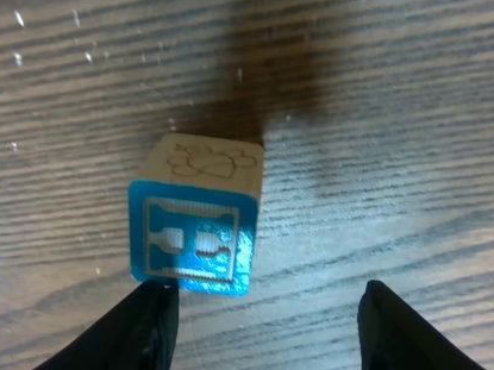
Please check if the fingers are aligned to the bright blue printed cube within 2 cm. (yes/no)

No

